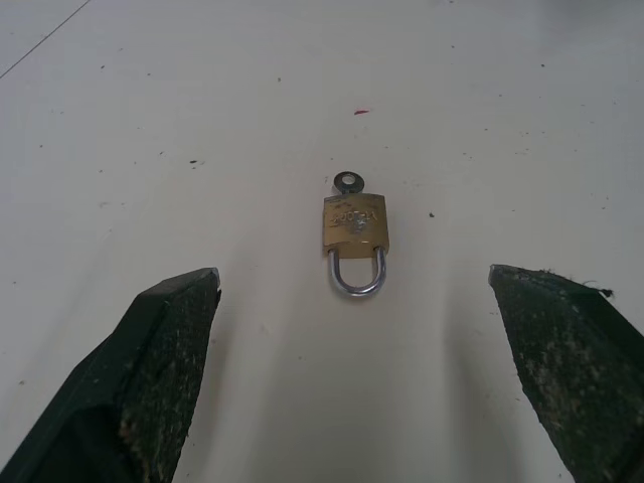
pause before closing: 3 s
**Question:** How far does pixel (529, 319) lie from the point of view of this shot?
**Answer:** 8.4 cm.

**Question:** Guess how far pixel (340, 467) is from the lens.
**Answer:** 11.3 cm.

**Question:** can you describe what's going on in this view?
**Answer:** a small brass padlock with a key in it is lying on a pale, speckled surface. two dark, worn gripper fingers reach in from the lower left and lower right, and they aren't holding anything.

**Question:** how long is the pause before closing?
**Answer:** the pause before closing is 3 s.

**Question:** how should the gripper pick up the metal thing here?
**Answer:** close gently on the two sides of its body and avoid pulling on the part sticking out of the end.

**Question:** does the camera sit more than 7.2 cm from pixel (462, 369)
(yes/no)
**Answer:** Yes.

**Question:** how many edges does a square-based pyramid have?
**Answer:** a square-based pyramid has eight edges.

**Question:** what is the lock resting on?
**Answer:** the lock is lying on a whitish surface with little dark specks.

**Question:** Which is farther out, the padlock at (353, 232) or pixel (626, 336)?
**Answer:** The padlock at (353, 232).

